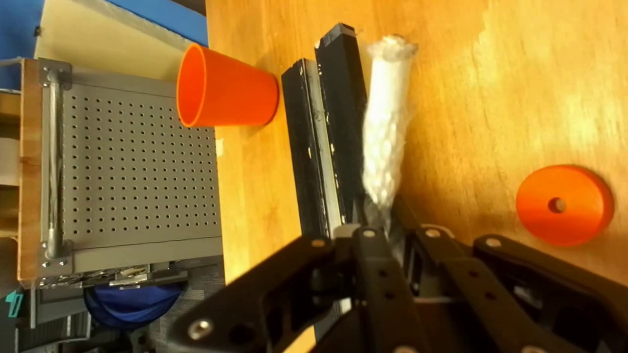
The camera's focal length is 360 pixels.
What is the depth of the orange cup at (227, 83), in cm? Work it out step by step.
True size ≈ 6.5 cm
Opposite edges: (227, 56), (227, 125)
Apparent size = 125 - 56 = 69 px
Depth = focal length · true size / apparent size = 360 · 6.5 / 69 = 33.9 cm
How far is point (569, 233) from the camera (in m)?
0.163
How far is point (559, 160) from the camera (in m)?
0.175
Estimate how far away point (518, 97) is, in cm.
19.0
